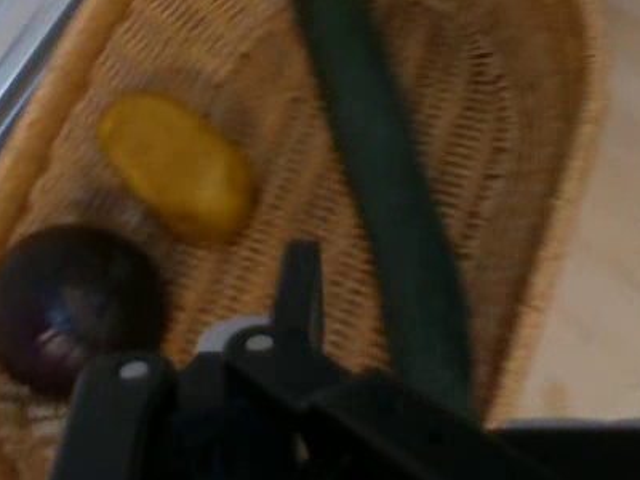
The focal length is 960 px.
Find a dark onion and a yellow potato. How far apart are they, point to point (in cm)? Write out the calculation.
Dark onion: at (71, 308), depth ≈ 42.1 cm
Yellow potato: at (175, 165), depth ≈ 45.5 cm
Gap in the image plane ≈ 7.0 cm
Depth gap = 45.5 - 42.1 = 3.4 cm
Distance = √(gap in the image plane² + depth gap²) = √(7.0² + 3.4²) = 7.8 cm
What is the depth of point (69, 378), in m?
0.419
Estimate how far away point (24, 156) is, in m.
0.472
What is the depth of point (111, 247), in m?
0.448
